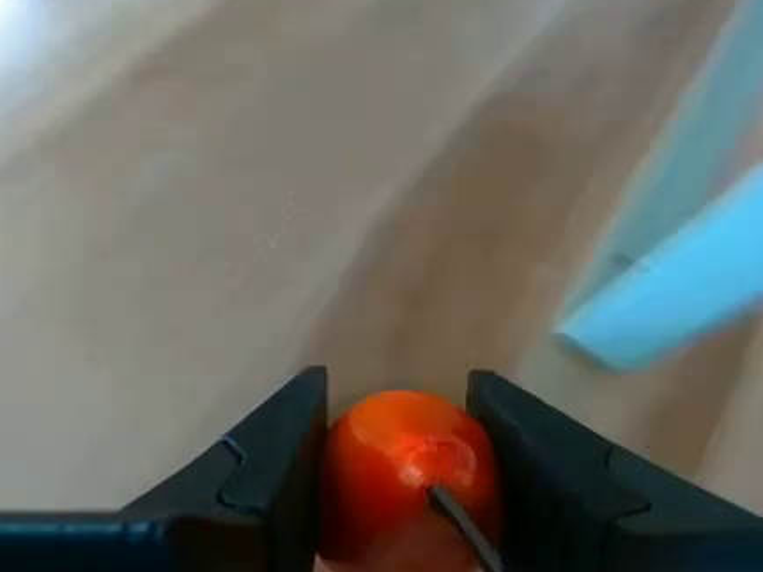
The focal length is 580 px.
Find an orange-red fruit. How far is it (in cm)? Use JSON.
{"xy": [406, 441], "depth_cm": 7.9}
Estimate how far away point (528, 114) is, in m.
0.151
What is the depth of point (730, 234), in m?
0.083
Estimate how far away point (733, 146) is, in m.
0.159
